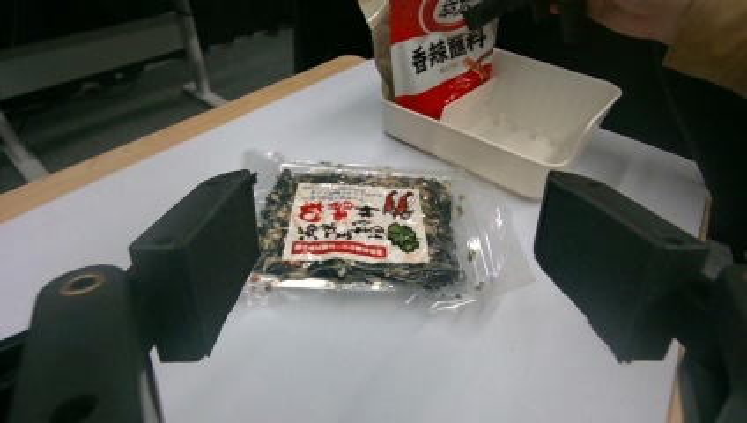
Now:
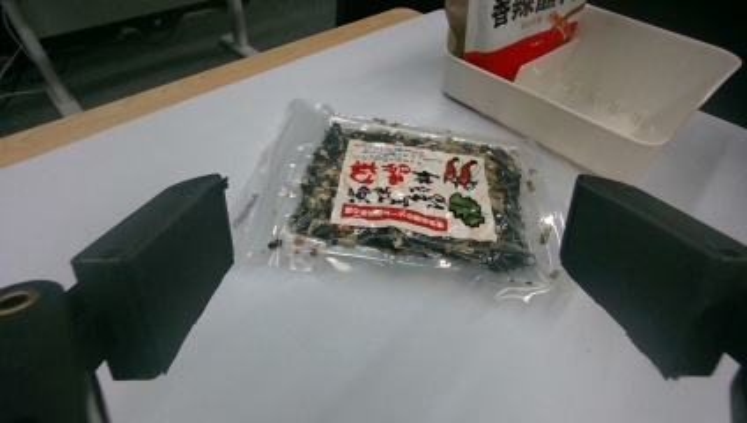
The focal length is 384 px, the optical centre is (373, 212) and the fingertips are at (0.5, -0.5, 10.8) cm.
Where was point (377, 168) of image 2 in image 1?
[324, 207]
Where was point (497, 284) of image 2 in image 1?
[430, 300]
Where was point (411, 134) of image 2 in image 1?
[354, 173]
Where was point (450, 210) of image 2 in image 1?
[388, 239]
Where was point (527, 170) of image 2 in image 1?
[457, 196]
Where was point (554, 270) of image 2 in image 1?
[479, 282]
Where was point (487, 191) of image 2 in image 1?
[421, 218]
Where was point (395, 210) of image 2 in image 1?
[339, 243]
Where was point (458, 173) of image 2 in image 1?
[396, 205]
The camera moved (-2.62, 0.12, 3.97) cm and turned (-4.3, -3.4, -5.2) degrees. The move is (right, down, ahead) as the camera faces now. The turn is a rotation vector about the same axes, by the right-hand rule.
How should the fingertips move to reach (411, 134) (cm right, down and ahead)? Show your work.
In image 1: (354, 173)
Lens distortion: small
Without the rotation = (354, 173) rotated by (4.3, 3.4, 5.2) degrees = (382, 143)
Disparity in x = 382 − 411 = -29 px
Pixels from centre = 382 − 373 = 9 px
Depth = (focal length × move right − pixels from centre × move ahead) ÷ disparity = (384 × (-2.62) − 9 × 3.97) ÷ (-29) = (-1006.08 − 35.73) ÷ (-29) = -1041.81 ÷ (-29) = 35.9 cm
Right of the camera = (x − centre x) × depth ÷ focal length = (411 − 373) × 35.9 ÷ 384 = 3.6 cm
Down from the camera = (y − centre y) × depth ÷ focal length = (134 − 212) × 35.9 ÷ 384 = -7.3 cm
Offset = (right, down, depth) − fingertips = (3.6, -7.3, 35.9) − (0.5, -0.5, 10.8) = (3.1, -6.8, 25.1) cm
Would closing now pinch that exact spot? no
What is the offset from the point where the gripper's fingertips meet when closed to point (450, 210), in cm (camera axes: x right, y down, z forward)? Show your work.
In image 1: (388, 239)
Lens distortion: small
Without the rotation = (388, 239) rotated by (4.3, 3.4, 5.2) degrees = (410, 213)
Disparity in x = 410 − 450 = -40 px
Pixels from centre = 410 − 373 = 37 px
Depth = (focal length × move right − pixels from centre × move ahead) ÷ disparity = (384 × (-2.62) − 37 × 3.97) ÷ (-40) = (-1006.08 − 146.89) ÷ (-40) = -1152.97 ÷ (-40) = 28.8 cm
Right of the camera = (x − centre x) × depth ÷ focal length = (450 − 373) × 28.8 ÷ 384 = 5.8 cm
Down from the camera = (y − centre y) × depth ÷ focal length = (210 − 212) × 28.8 ÷ 384 = -0.1 cm
Offset = (right, down, depth) − fingertips = (5.8, -0.1, 28.8) − (0.5, -0.5, 10.8) = (5.3, 0.4, 18.0) cm
Would closing now pinch that exact spot? no
